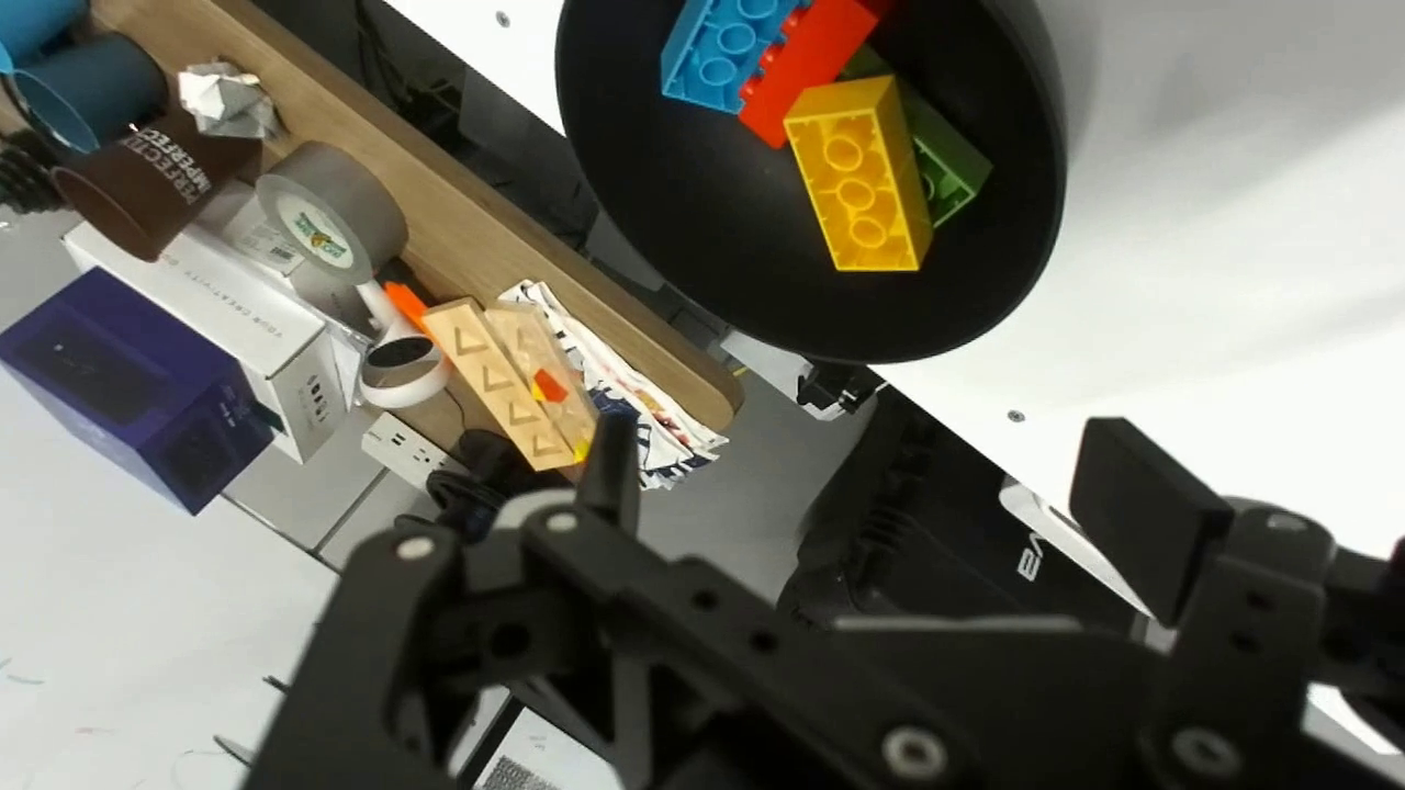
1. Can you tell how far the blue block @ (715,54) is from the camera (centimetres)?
Roughly 26.4 centimetres.
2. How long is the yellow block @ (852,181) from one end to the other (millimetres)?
About 67 millimetres, I think.
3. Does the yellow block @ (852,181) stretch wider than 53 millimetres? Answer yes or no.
No
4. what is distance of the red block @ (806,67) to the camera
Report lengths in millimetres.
261 millimetres or so.
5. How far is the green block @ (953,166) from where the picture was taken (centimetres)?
I'd estimate 27.2 centimetres.
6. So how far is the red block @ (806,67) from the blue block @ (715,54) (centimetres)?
About 3.0 centimetres.
